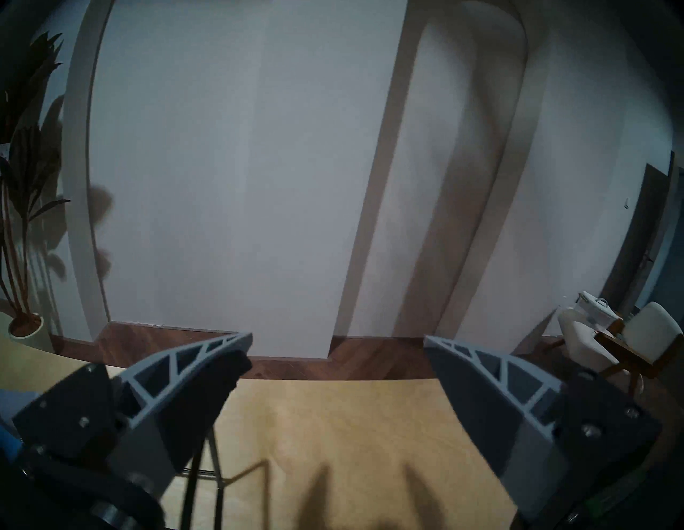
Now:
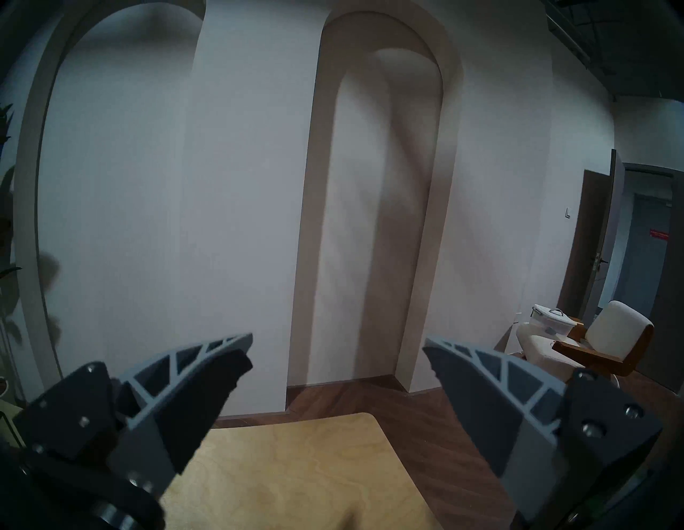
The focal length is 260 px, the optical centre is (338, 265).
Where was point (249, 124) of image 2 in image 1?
[329, 62]
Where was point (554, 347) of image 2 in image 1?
[595, 337]
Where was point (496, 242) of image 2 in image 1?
[561, 221]
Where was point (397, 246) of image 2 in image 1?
[459, 211]
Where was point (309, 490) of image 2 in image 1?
[419, 452]
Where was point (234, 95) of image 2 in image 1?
[315, 30]
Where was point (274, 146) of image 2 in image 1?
[353, 88]
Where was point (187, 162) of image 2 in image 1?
[259, 99]
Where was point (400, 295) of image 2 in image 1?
[453, 262]
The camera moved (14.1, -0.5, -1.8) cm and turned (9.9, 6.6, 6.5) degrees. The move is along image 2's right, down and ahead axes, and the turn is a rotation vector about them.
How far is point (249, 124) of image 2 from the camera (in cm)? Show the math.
Match in image 1: (329, 62)
Lens distortion: too large to triangulate
Depth by eye ≈ 98.7 cm
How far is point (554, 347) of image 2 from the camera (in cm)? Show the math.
Match in image 1: (595, 337)
Lens distortion: too large to triangulate
Depth by eye ≈ 132.7 cm
